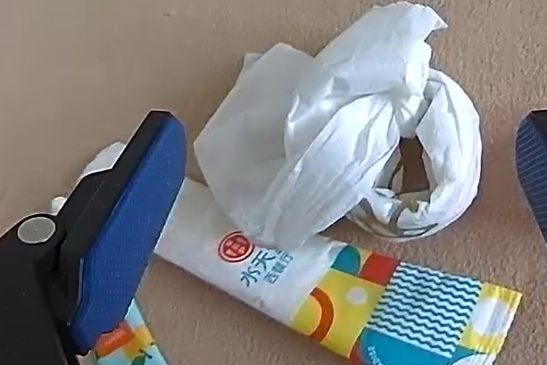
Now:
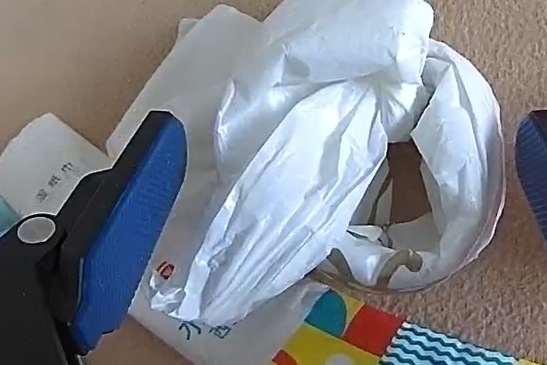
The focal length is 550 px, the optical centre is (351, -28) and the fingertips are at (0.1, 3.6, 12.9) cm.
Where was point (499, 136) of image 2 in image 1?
[476, 134]
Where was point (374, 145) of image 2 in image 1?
[390, 137]
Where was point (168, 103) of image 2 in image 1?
[239, 114]
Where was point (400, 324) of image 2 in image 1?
[398, 263]
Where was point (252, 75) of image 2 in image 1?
[311, 90]
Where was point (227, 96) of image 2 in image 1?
[294, 104]
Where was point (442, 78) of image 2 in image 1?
[436, 94]
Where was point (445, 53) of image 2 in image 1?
[439, 77]
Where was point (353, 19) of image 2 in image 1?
[378, 54]
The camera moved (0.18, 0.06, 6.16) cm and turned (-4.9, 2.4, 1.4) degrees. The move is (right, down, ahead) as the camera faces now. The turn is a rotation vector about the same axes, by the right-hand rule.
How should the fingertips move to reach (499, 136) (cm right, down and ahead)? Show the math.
Same point in image 1: (476, 134)
Lens distortion: large, but it has little effect on this depth
With the camera's turn undone = (476, 134) rotated by (4.9, -2.4, -1.4) degrees = (453, 80)
Disparity in y = 80 − 136 = -56 px
Pixels from centre = 80 − (-28) = 108 px
Depth = (focal length × move down − pixels from centre × move ahead) ÷ disparity = (550 × 0.06 − 108 × 6.16) ÷ (-56) = (33 − 665.28) ÷ (-56) = -632.28 ÷ (-56) = 11.3 cm
Right of the camera ≈ 3.2 cm
Down from the camera ≈ 3.6 cm
Offset = (right, down, depth) − fingertips = (3.2, 3.6, 11.3) − (0.1, 3.6, 12.9) = (3.1, 0.0, -1.6) cm
Between the fingers? maybe
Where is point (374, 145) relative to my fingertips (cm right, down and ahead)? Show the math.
Same point in image 1: (390, 137)
Lens distortion: small
With the camera's turn undone = (390, 137) rotated by (4.9, -2.4, -1.4) degrees = (370, 86)
Disparity in y = 86 − 145 = -59 px
Pixels from centre = 86 − (-28) = 114 px
Depth = (focal length × move down − pixels from centre × move ahead) ÷ disparity = (550 × 0.06 − 114 × 6.16) ÷ (-59) = (33 − 702.24) ÷ (-59) = -669.24 ÷ (-59) = 11.3 cm
Right of the camera = (x − centre x) × depth ÷ focal length = (374 − 351) × 11.3 ÷ 550 = 0.5 cm
Down from the camera = (y − centre y) × depth ÷ focal length = (145 − (-28)) × 11.3 ÷ 550 = 3.6 cm
Offset = (right, down, depth) − fingertips = (0.5, 3.6, 11.3) − (0.1, 3.6, 12.9) = (0.4, 0.0, -1.6) cm
Between the fingers? yes
